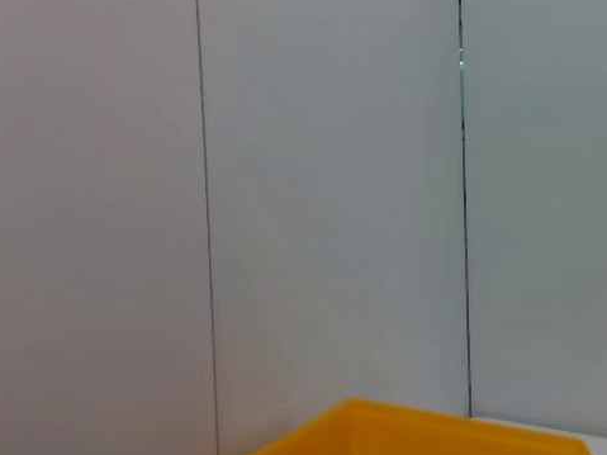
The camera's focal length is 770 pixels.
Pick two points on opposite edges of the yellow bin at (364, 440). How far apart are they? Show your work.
Actual span ≈ 19.6 cm
Edge pixels: (279, 440), (579, 440)
Span in pixels = 579 - 279 = 300 px
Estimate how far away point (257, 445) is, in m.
0.567
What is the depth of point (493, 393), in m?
0.870
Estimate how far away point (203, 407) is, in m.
0.519
